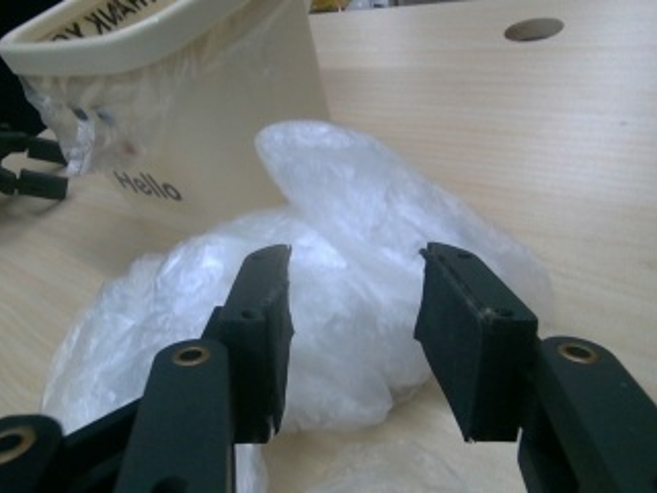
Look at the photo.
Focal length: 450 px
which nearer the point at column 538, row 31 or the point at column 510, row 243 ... the point at column 510, row 243
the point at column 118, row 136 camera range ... 0.255 meters
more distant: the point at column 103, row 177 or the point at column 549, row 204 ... the point at column 103, row 177
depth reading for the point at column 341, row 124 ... 0.386 meters
